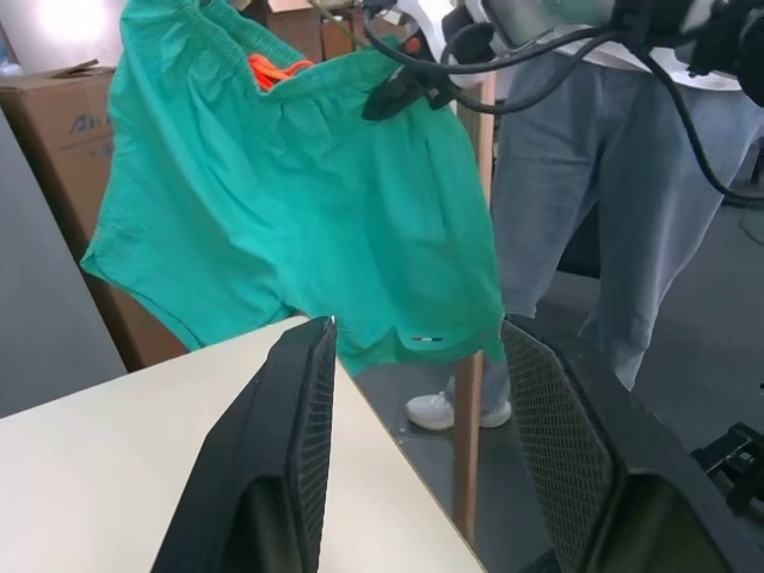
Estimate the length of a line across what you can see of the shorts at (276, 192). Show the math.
Real span ≈ 37.3 cm
Edge pixels: (113, 150), (495, 249)
Apparent span = √((495 − 113)² + (249 − 150)²) = 395 px
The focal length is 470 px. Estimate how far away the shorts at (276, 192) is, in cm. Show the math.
Depth = focal length × real span ÷ apparent span = 470 × 37.3 ÷ 395 = 44.4 cm
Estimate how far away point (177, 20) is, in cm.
40.0
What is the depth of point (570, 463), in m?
0.071
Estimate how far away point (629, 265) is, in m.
0.829
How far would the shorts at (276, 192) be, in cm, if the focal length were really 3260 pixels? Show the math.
Depth = focal length × real span ÷ apparent span = 3260 × 37.3 ÷ 395 = 307.8 cm
